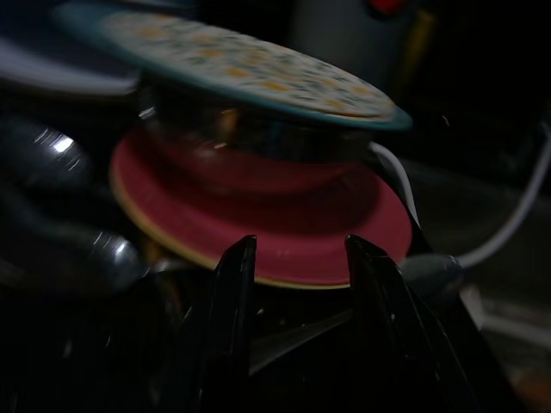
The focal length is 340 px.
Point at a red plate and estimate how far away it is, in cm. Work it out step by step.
Position in the image: (301, 230)
Edges: (115, 193), (410, 239)
Apparent size = √((410 - 115)² + (239 - 193)²) = 299 px
Actual size ≈ 18.2 cm
Depth = focal length · actual size / apparent size = 340 · 18.2 / 299 = 20.7 cm
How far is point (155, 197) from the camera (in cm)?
20.5
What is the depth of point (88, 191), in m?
0.214
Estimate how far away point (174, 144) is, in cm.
19.3
